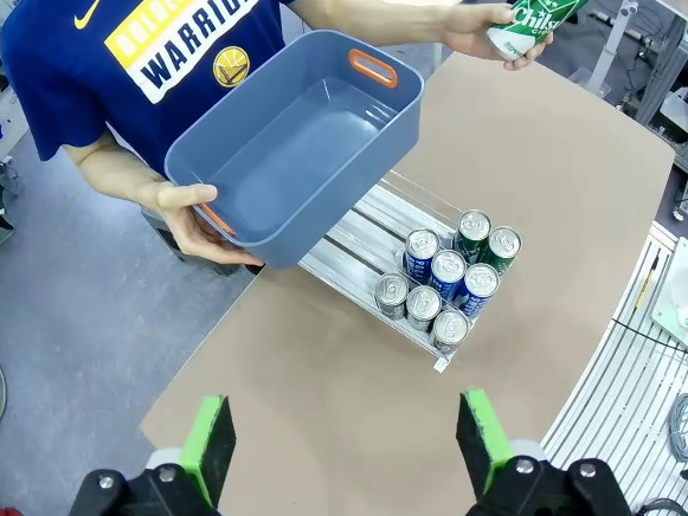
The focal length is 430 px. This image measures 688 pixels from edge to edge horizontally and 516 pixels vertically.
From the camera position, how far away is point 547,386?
659 millimetres

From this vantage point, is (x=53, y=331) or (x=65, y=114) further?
(x=53, y=331)

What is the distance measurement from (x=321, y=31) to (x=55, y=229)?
2207mm

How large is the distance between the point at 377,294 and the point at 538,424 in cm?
36.5

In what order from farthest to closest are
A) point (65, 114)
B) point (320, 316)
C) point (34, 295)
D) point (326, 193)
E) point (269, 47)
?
point (34, 295) → point (320, 316) → point (269, 47) → point (65, 114) → point (326, 193)

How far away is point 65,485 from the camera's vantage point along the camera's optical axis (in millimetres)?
1486

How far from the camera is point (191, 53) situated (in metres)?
0.54

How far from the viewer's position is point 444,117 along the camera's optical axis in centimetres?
86.8

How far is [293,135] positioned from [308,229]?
175 millimetres

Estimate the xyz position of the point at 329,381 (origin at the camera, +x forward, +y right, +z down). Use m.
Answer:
(0.713, -0.025, 0.213)

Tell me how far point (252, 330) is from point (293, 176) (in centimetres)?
34.0

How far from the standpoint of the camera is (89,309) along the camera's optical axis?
1812 millimetres

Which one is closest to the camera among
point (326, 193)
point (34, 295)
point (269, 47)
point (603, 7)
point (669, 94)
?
point (326, 193)

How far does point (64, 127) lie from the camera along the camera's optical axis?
52.2 cm

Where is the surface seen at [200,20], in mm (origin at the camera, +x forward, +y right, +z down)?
(519, -204, -339)

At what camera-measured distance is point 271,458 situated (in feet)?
2.22

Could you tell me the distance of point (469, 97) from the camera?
879mm

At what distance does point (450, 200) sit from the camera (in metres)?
0.80

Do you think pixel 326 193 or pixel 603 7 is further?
pixel 603 7

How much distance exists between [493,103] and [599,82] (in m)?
1.23

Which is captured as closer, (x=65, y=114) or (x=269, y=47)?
(x=65, y=114)

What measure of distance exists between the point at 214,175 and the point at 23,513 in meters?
2.23

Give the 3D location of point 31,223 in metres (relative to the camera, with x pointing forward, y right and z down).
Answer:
(2.072, -1.876, -0.221)
